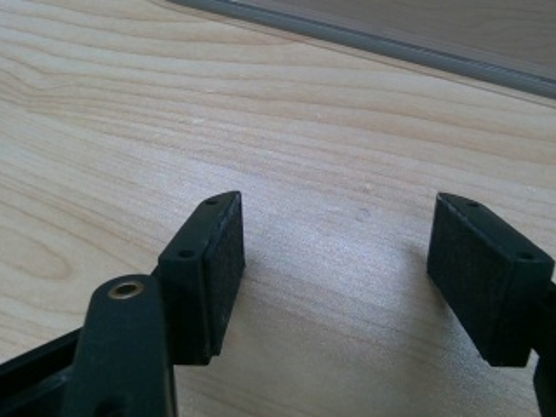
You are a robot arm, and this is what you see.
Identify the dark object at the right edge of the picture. It is a black gripper finger.
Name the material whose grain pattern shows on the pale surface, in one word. Wood
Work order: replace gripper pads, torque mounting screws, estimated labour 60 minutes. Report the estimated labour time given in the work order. The estimated labour time is 60 minutes.
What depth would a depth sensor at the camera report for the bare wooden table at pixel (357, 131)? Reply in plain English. The range from the camera to the bare wooden table at pixel (357, 131) is 12.9 centimetres.
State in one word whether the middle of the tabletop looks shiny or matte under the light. Shiny
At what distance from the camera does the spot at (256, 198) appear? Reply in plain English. Relative to the camera, the spot at (256, 198) sits at a depth of 11.8 centimetres.
